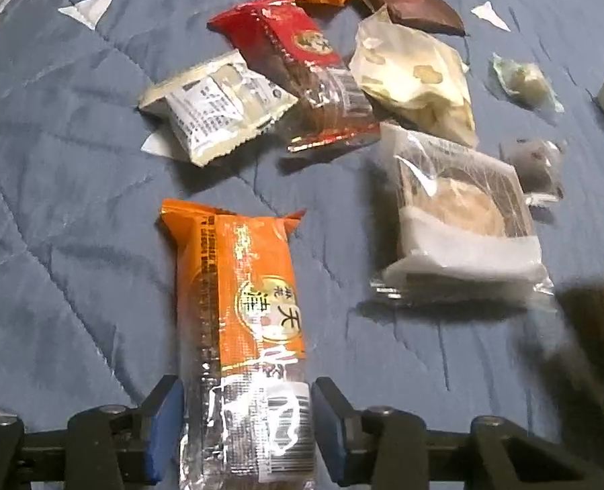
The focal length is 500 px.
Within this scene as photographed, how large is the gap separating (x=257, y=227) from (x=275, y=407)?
6.8cm

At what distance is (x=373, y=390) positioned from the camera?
0.18 m

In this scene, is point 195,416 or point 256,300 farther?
point 256,300

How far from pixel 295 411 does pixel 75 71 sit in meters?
0.22

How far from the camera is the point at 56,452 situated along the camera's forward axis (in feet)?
0.27

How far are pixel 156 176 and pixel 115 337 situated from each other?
0.08 meters

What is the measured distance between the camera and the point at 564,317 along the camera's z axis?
223mm

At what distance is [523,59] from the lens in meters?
0.36

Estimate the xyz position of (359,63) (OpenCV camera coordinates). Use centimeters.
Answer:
(3.3, -10.0, 26.4)

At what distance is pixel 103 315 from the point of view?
0.18 m

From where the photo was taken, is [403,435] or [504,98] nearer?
[403,435]

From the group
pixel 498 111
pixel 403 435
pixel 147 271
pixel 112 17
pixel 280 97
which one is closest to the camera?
pixel 403 435

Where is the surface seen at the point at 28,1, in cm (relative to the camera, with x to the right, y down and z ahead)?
(-19.5, -18.5, 29.9)

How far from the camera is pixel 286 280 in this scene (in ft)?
0.55

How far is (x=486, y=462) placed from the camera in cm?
8.2

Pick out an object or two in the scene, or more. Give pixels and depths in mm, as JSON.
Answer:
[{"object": "red pack", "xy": [302, 64], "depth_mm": 252}, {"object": "blue bed", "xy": [13, 185], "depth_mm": 202}, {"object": "long orange pack", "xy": [242, 319], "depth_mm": 154}, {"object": "white sachet", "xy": [215, 105], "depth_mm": 221}]

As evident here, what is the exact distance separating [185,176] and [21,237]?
79 millimetres

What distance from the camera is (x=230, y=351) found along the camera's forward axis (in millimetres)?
146
